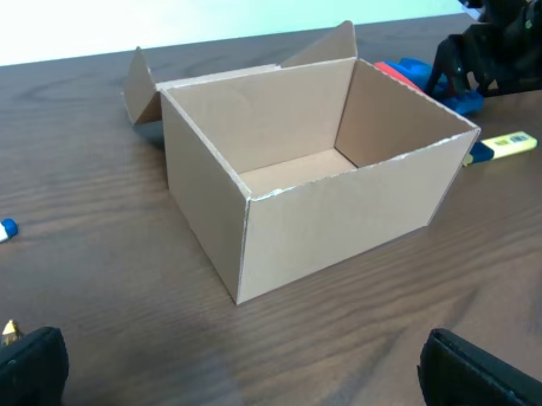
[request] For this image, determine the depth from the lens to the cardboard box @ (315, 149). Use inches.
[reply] 16.0 in
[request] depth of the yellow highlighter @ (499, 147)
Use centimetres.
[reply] 41.5 cm
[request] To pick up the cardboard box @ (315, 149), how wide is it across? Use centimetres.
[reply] 21.4 cm
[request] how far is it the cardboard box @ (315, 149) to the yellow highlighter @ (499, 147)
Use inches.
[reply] 8.0 in
